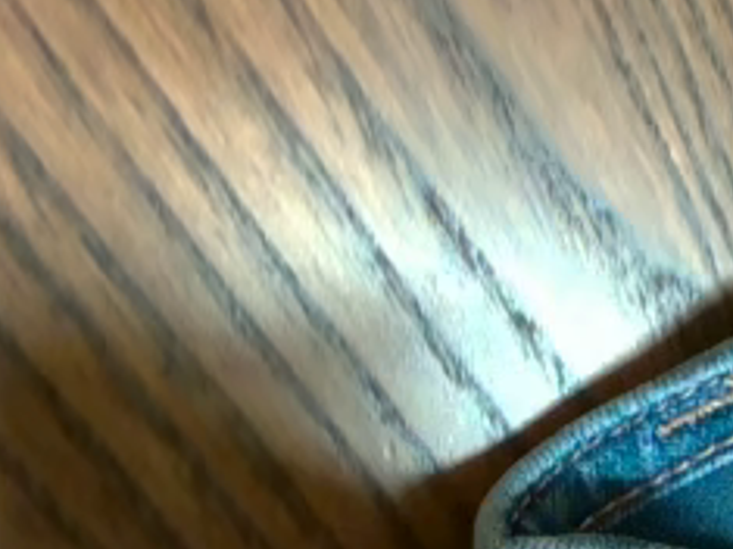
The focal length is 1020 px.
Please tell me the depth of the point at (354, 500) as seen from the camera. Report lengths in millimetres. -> Roughly 93 mm.
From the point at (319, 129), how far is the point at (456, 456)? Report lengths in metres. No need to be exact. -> I get 0.03 m.
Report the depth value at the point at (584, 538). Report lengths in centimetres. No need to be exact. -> Approximately 9 cm.
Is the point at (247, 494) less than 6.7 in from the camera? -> Yep.
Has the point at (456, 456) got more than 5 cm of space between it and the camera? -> Yep.
